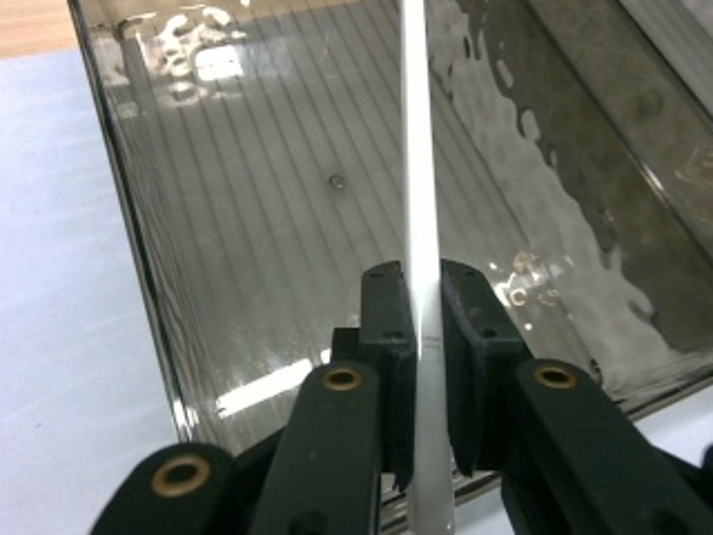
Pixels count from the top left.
- greater camera distance (the spot at pixel column 640, row 453, the spot at pixel column 145, row 30): The spot at pixel column 145, row 30
- far object the spot at pixel column 270, row 404 vs the spot at pixel column 397, row 384: The spot at pixel column 270, row 404
- the spot at pixel column 52, row 230 depth estimate: 8.1 in
